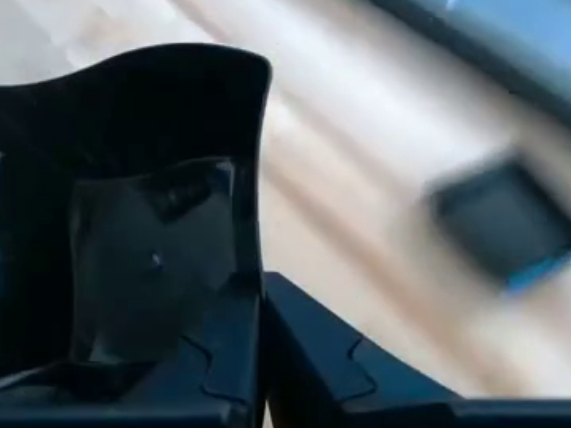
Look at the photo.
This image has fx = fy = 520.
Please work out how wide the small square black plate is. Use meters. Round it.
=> 0.06 meters.
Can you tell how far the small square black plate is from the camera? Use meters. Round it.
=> 0.25 meters.
